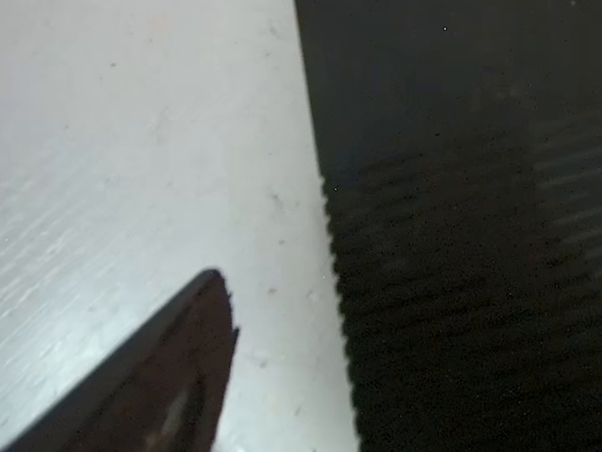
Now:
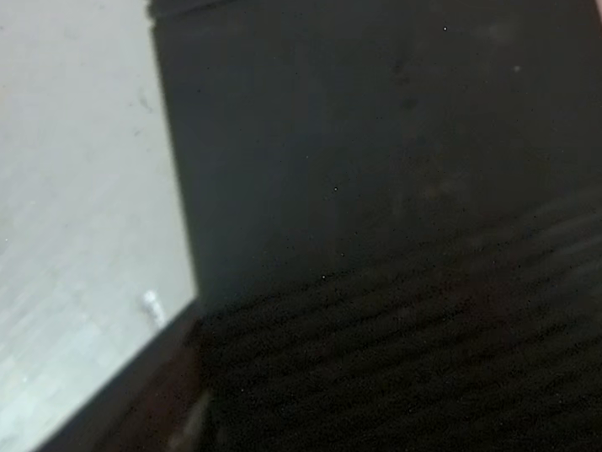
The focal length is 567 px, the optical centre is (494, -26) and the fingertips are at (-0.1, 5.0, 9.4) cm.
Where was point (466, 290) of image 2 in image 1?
[526, 174]
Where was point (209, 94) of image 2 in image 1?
[335, 7]
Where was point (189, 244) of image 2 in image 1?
[312, 127]
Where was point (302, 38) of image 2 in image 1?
out of view
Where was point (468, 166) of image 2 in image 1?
[531, 77]
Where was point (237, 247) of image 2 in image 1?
[349, 129]
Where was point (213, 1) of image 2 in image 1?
out of view
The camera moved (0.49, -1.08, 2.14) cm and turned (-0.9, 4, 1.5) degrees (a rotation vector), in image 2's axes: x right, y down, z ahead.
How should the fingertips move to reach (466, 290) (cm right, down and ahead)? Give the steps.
In image 1: (526, 174)
Lens distortion: small
With the camera's turn undone = (526, 174) rotated by (0.9, -4, -1.5) degrees = (491, 163)
Parallax in y = 163 - 290 = -127 px
Pixels from centre = 163 - (-26) = 189 px
Depth = (focal length * move down - pixels from centre * move ahead) / parallax = (567 * (-1.08) - 189 * 2.14) / (-127) = (-612.36 - 404.46) / (-127) = -1016.82 / (-127) = 8.0 cm
Right of the camera ~ -0.4 cm
Down from the camera ~ 4.2 cm
Offset = (right, down, depth) - fingertips = (-0.4, 4.2, 8.0) - (-0.1, 5.0, 9.4) = (-0.3, -0.8, -1.4) cm
If I closed now, would that point be between the fingertips? maybe
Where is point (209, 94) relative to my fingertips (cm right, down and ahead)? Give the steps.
In image 1: (335, 7)
Lens distortion: small
With the camera's turn undone = (335, 7) rotated by (0.9, -4, -1.5) degrees = (292, 3)
Parallax in y = 3 - 94 = -91 px
Pixels from centre = 3 - (-26) = 29 px
Depth = (focal length * move down - pixels from centre * move ahead) / parallax = (567 * (-1.08) - 29 * 2.14) / (-91) = (-612.36 - 62.06) / (-91) = -674.42 / (-91) = 7.4 cm
Right of the camera = (x - centre x) * depth / focal length = (209 - 494) * 7.4 / 567 = -3.7 cm
Down from the camera = (y - centre y) * depth / focal length = (94 - (-26)) * 7.4 / 567 = 1.6 cm
Offset = (right, down, depth) - fingertips = (-3.7, 1.6, 7.4) - (-0.1, 5.0, 9.4) = (-3.6, -3.4, -2.0) cm
If I closed now, would that point be between the fingertips? no
